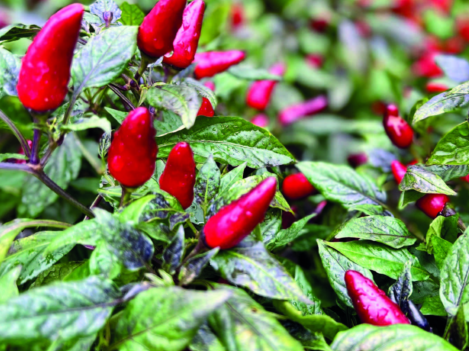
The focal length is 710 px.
Measured from the camera, the red chili pepper seen at (x=50, y=61) is 18 centimeters away.
Tip to tip, the red chili pepper seen at (x=50, y=61) measures about 3 centimeters.
In this image, the depth of the plant stem seen at (x=10, y=126) is roughly 19 centimeters.
